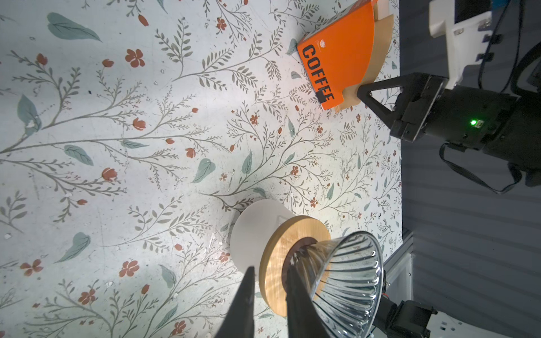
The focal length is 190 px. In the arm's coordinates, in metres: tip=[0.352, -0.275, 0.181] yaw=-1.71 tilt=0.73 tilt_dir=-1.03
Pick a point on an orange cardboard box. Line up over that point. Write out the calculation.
Orange cardboard box: pixel (342, 52)
Going straight down, the gripper lands at: (190, 210)
Error right in the picture ~ 0.185 m
Error up in the picture ~ 0.196 m
Picture right, in the arm's axes = (cos(yaw), sin(yaw)) = (cos(-1.71), sin(-1.71)) = (-0.139, -0.990)
Picture up, in the arm's axes = (-sin(yaw), cos(yaw)) = (0.990, -0.139)
Move = error right * picture right + error up * picture up = 0.185 * (-0.139, -0.990) + 0.196 * (0.990, -0.139) = (0.168, -0.210) m
Goal = tip + move = (0.352, -0.275) + (0.168, -0.210) = (0.520, -0.485) m
Length of the move = sqrt(0.168**2 + (-0.210)**2) = 0.269 m
Lined up before moving (within 0.02 m)? 0.269 >= 0.02, so no
